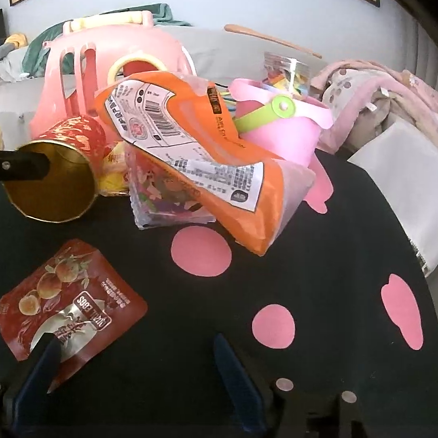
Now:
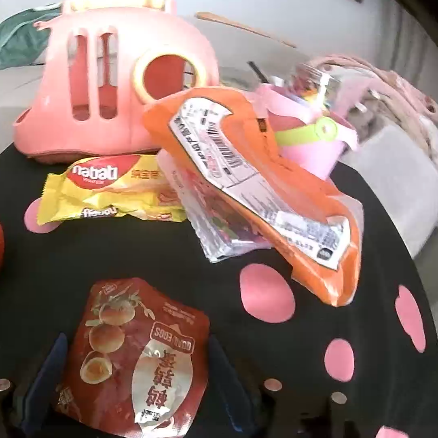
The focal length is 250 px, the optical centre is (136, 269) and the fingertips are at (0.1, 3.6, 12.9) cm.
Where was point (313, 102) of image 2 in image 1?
[282, 88]
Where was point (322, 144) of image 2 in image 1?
[283, 123]
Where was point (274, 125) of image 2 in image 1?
[241, 111]
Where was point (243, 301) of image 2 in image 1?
[172, 253]
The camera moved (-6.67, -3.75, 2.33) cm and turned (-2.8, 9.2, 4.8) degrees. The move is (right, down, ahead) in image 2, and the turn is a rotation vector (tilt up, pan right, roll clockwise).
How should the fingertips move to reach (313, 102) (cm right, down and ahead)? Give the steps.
In image 1: (282, 88)
Lens distortion: too large to triangulate
Depth ≈ 14.9 cm
Right of the camera ≈ 16.7 cm
Down from the camera ≈ -15.8 cm
Offset = (right, down, depth) - fingertips = (16.7, -15.8, 14.9) - (0.1, 3.6, 12.9) = (16.6, -19.4, 2.0) cm
If I closed now, would that point be between the fingertips? no
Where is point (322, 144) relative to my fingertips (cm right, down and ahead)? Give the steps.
In image 1: (283, 123)
Lens distortion: too large to triangulate
Depth ≈ 14.6 cm
Right of the camera ≈ 15.7 cm
Down from the camera ≈ -10.6 cm
Offset = (right, down, depth) - fingertips = (15.7, -10.6, 14.6) - (0.1, 3.6, 12.9) = (15.6, -14.2, 1.7) cm
If I closed now, would that point be between the fingertips? no
